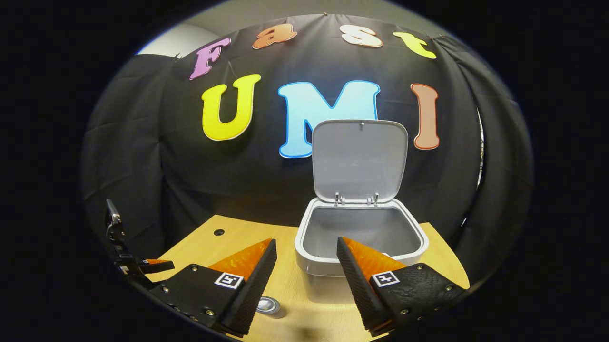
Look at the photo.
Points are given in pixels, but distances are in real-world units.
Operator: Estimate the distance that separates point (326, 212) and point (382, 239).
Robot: 6.7 inches.
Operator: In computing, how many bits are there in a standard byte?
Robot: Eight bits
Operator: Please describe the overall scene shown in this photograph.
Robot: The photograph is a wide, fisheye view of a wooden table in front of a black curtain decorated with large, colourful letters. A container stands on the table between two dark gripper fingers with orange parts and black-and-white markers. The corners of the image are black, outside the rounded view of the lens.
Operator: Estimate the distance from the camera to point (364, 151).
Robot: 10.4 inches.
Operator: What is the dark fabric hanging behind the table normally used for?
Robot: Covering or screening a background
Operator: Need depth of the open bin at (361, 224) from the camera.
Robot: 12.9 inches.
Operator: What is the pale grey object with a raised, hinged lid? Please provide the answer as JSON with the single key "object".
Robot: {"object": "bin"}
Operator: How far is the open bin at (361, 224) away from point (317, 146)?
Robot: 8.9 inches.
